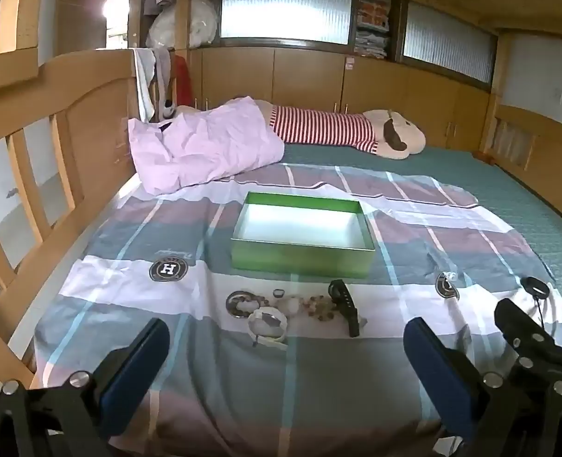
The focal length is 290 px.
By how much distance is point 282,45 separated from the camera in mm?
1328

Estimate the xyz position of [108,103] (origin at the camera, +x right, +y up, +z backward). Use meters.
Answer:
(-0.489, 0.357, -0.644)

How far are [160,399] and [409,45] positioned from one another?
1880 mm

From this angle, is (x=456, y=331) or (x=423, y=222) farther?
(x=423, y=222)

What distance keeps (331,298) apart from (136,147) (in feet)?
2.36

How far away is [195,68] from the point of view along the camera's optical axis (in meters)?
1.31

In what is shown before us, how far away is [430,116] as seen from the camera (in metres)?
1.49

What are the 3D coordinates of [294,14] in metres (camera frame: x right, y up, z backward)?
(0.067, 1.174, -1.240)

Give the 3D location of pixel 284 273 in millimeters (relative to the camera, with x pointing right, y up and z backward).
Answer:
(7, -89, -560)

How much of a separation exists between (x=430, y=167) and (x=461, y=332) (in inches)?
38.95

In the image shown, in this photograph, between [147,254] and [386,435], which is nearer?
[386,435]

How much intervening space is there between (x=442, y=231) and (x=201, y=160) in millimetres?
758

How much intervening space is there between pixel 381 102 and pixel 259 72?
27.64 inches

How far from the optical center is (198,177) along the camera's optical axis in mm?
848

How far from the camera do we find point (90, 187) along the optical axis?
1.995 ft

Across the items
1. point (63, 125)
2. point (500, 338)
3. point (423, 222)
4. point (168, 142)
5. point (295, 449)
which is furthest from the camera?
point (168, 142)

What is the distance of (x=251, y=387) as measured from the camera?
350mm

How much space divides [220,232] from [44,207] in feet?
1.40

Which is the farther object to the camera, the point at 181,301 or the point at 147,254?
the point at 147,254

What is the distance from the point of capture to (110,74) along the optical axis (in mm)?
604

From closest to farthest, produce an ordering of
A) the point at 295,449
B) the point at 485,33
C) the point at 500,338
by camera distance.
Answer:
the point at 295,449 → the point at 500,338 → the point at 485,33

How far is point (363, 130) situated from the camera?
1.29 m

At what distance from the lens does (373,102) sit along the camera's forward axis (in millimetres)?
1455
